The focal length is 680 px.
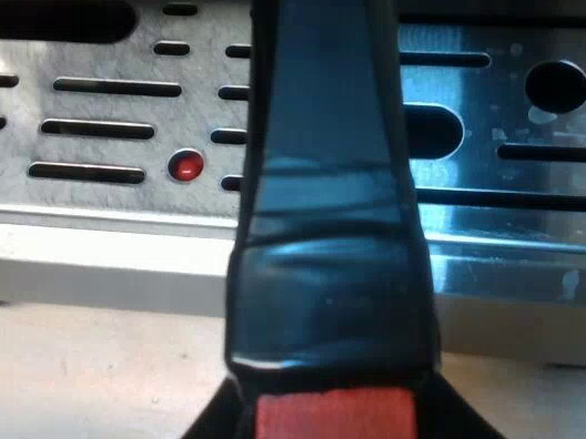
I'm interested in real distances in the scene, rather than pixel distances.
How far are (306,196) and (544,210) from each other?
0.122m

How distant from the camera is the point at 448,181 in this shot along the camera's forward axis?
198mm

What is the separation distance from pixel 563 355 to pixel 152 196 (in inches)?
5.52

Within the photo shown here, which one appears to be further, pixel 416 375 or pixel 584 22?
pixel 584 22

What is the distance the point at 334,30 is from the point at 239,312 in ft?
0.148

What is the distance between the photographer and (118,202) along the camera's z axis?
20.9 centimetres

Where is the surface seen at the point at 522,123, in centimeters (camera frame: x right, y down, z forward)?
(6.8, -2.9, 20.3)

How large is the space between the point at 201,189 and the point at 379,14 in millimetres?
111

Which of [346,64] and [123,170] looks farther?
[123,170]

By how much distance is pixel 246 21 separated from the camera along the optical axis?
0.229 metres

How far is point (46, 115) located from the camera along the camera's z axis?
0.727 feet

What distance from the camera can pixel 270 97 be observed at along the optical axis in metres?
0.099

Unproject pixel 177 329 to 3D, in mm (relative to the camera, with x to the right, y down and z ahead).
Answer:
(-42, 40, 248)

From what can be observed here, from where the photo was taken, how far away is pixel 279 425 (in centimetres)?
8.3

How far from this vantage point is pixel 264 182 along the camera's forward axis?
0.093 meters

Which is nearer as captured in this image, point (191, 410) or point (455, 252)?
point (455, 252)

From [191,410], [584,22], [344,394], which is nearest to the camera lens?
[344,394]

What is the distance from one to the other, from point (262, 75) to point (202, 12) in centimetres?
14.2

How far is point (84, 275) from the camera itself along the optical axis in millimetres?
216

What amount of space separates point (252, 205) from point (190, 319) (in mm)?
163

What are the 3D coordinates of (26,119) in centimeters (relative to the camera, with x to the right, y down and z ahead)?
(-8.5, -3.2, 22.2)

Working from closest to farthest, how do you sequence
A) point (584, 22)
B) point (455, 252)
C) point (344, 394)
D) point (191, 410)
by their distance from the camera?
point (344, 394)
point (455, 252)
point (584, 22)
point (191, 410)

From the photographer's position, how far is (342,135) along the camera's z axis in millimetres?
96
